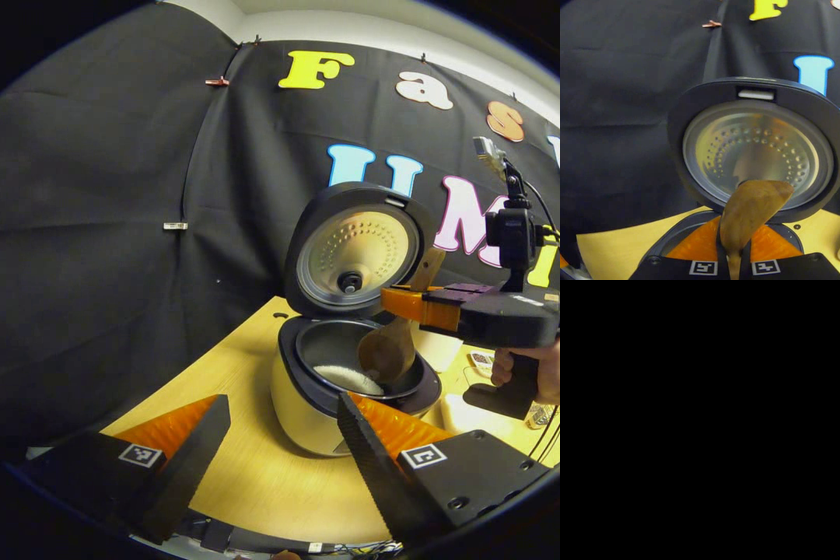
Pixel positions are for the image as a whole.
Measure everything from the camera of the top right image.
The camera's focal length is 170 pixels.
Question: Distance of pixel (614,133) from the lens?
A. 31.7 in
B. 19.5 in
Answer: A.

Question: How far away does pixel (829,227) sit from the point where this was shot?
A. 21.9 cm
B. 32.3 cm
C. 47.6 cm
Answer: B.

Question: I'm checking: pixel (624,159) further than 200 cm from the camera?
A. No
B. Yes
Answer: A.

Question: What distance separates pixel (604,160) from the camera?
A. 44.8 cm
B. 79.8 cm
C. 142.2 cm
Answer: B.

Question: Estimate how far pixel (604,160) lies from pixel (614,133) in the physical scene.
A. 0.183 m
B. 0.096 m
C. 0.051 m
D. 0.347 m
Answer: A.

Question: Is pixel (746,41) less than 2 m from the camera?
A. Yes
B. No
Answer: A.

